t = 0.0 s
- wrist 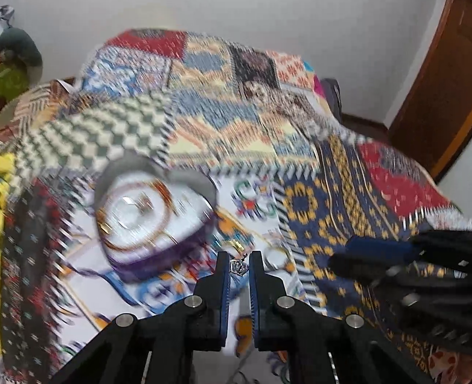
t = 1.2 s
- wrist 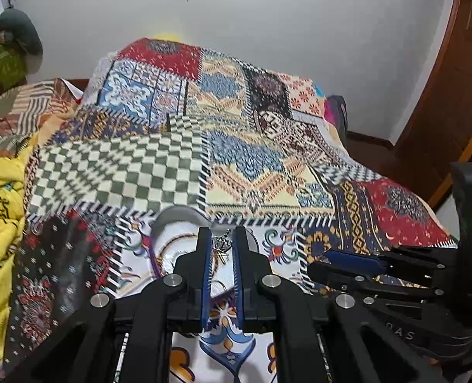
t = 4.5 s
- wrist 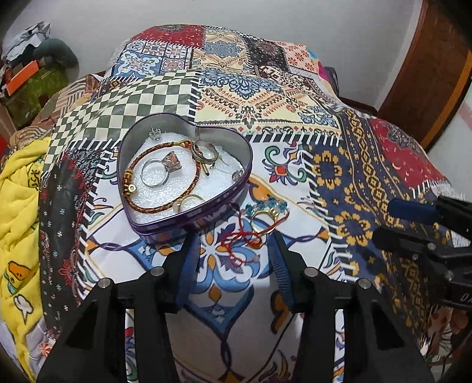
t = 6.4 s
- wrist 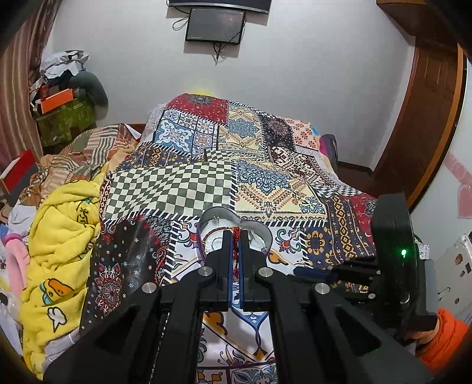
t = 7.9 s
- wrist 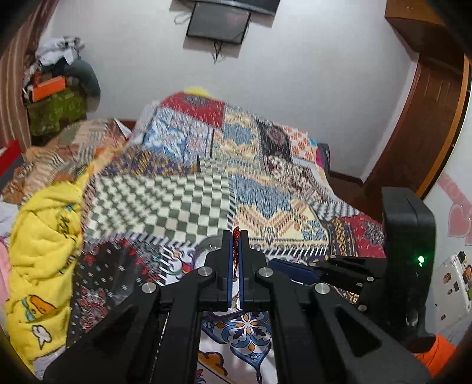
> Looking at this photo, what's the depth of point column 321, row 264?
15.5 cm
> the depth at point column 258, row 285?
7.5 cm
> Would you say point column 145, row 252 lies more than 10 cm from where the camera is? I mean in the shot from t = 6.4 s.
Yes
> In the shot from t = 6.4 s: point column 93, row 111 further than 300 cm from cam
No
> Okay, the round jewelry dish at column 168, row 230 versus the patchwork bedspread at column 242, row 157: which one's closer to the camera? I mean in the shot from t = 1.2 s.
The round jewelry dish
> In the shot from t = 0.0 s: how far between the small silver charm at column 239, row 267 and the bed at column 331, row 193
14.2 cm
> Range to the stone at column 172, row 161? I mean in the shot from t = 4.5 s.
12.7 cm
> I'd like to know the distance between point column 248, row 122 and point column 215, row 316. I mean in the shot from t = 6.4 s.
67.5 cm
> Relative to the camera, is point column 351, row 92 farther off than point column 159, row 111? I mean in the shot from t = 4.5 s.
Yes
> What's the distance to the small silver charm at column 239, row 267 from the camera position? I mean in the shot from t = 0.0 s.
16.7 cm
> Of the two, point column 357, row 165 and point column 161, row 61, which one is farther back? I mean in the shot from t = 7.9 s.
Point column 357, row 165
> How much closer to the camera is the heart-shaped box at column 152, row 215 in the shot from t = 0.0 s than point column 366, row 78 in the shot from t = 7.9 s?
97.9 cm
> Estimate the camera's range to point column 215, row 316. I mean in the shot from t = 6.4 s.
16.1 cm
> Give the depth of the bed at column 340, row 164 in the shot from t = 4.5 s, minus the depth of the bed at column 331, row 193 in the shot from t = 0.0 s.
-5.9 cm
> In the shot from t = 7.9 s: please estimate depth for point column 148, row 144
42.7 cm
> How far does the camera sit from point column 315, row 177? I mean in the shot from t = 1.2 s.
34.5 cm
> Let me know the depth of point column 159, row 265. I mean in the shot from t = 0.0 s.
14.3 cm
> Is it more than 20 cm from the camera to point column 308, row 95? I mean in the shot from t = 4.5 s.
Yes
